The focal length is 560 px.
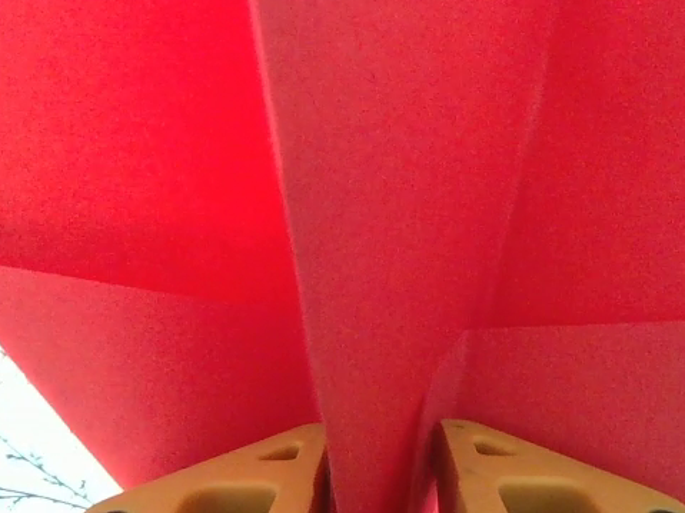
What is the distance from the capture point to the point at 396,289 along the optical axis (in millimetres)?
69

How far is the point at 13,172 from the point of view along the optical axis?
0.279 ft

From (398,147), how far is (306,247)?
1.5 cm

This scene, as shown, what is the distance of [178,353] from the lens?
88 millimetres

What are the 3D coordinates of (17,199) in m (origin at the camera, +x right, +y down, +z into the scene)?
(-0.047, -0.008, 0.085)

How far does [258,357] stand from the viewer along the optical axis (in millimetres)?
87

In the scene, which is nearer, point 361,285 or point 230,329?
point 361,285

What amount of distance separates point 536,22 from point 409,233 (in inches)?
1.28

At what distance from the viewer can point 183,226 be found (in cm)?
8.5

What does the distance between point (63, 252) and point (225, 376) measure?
3.0cm

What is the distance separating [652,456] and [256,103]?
75mm

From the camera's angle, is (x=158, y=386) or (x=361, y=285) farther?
(x=158, y=386)

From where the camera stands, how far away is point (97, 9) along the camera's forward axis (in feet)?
0.267

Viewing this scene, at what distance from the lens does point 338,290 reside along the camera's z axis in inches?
2.54

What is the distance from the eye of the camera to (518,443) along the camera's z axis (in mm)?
81

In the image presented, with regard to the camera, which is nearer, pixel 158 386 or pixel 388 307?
pixel 388 307

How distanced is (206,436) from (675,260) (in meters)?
0.075

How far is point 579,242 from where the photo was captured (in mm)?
75

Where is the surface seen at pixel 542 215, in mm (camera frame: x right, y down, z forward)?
(28, -6, 76)

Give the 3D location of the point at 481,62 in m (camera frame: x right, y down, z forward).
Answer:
(0.017, -0.023, 0.066)

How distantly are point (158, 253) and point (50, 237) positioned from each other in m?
0.016
